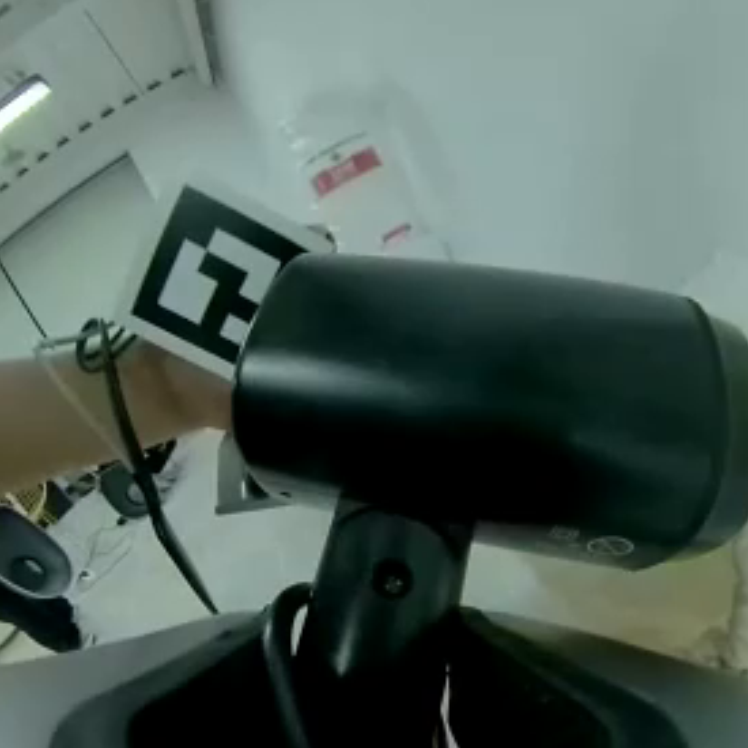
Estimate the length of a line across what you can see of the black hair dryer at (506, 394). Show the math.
Actual size ≈ 6.4 cm
Edge pixels: (480, 527), (531, 273)
Size in the image = √((531 − 480)² + (527 − 273)²) = 259 px
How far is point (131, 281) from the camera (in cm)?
13.6
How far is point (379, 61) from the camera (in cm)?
84.4
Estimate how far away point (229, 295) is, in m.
0.141
